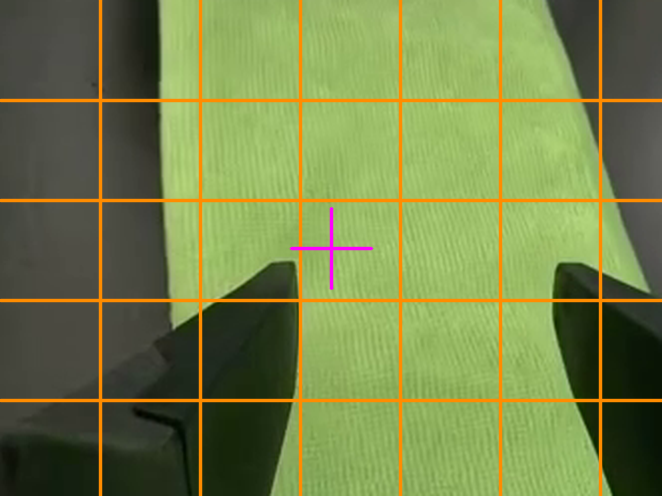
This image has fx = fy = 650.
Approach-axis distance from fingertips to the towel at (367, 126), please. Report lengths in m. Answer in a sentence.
The towel at (367, 126) lies ahead of the gripper tips, along the gripper axis, by 0.115 metres.
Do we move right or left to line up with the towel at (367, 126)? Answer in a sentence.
In the photo, the towel at (367, 126) is found to the left of the gripper.
